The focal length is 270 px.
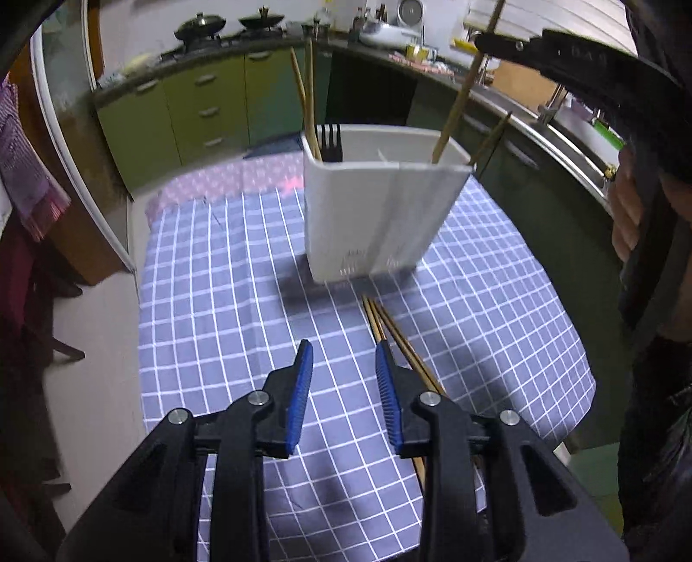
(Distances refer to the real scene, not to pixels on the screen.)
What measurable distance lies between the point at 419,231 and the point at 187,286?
0.27 m

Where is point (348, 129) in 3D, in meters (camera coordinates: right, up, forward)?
(0.005, 0.132, 0.202)

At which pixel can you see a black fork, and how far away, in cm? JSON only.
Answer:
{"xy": [330, 143], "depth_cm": 20.4}

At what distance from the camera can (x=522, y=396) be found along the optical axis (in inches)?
9.90

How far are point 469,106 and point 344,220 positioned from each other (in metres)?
0.84

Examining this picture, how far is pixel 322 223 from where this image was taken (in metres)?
0.21

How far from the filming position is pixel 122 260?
0.95m

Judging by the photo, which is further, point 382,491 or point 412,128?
point 412,128

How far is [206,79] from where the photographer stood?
3.222ft

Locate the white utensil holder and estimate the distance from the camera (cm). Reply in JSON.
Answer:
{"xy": [371, 215], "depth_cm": 21.9}

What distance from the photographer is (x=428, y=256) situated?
1.121ft

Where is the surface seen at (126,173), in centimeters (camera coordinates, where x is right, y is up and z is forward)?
(-131.4, 67.2, 110.5)

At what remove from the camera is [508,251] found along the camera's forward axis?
37.4 cm

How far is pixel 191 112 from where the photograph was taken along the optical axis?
109.4 cm

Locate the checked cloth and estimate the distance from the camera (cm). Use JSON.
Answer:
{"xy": [216, 311], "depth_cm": 26.7}

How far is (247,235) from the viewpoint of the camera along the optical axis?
32.7 centimetres

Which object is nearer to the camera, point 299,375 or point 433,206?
point 299,375

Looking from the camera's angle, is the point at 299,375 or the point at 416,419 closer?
the point at 416,419

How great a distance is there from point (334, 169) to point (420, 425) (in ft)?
0.51

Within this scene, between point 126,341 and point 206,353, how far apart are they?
3.436 feet
